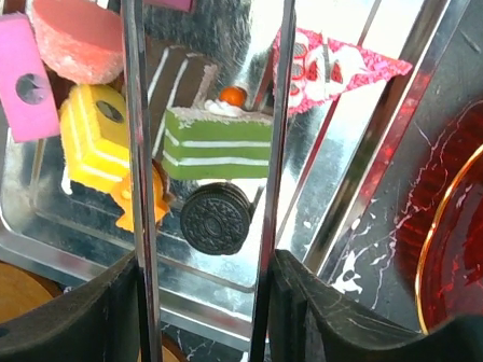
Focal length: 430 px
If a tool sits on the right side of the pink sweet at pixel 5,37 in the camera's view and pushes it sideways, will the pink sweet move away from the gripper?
yes

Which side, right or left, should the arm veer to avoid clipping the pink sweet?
right

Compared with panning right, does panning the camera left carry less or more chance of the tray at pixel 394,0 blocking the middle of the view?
less

